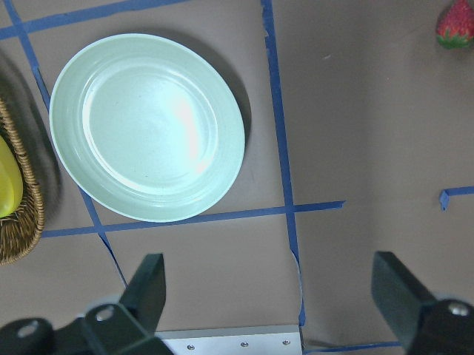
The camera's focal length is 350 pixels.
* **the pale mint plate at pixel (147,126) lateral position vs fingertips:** 11.6cm to the left
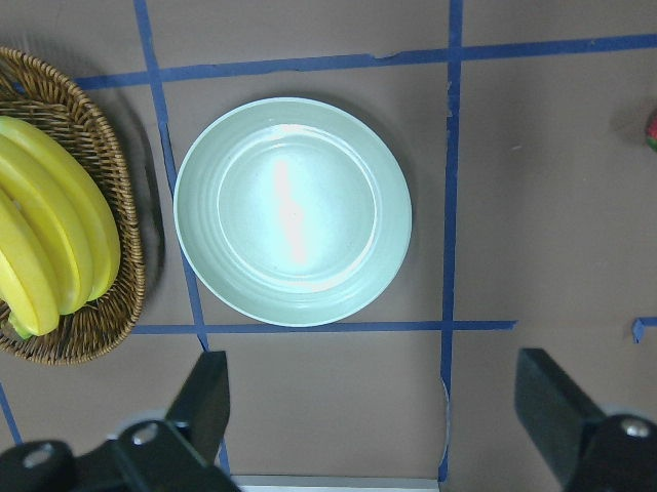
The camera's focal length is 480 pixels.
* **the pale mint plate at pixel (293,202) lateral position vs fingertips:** 5.4cm to the left
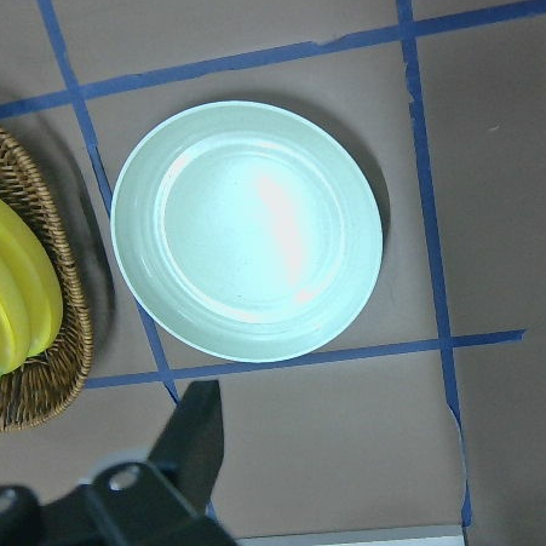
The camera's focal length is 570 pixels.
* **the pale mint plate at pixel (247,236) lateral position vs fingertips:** 9.4cm to the left
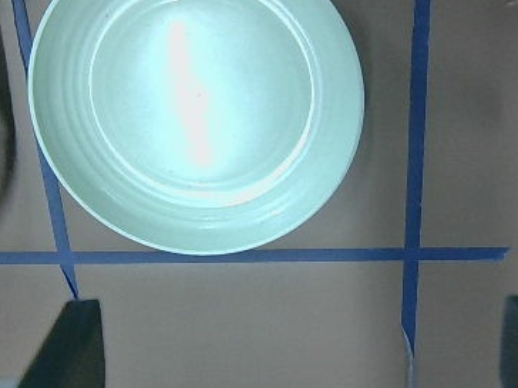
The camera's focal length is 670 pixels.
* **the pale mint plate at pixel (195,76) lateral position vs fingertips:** 5.1cm to the left
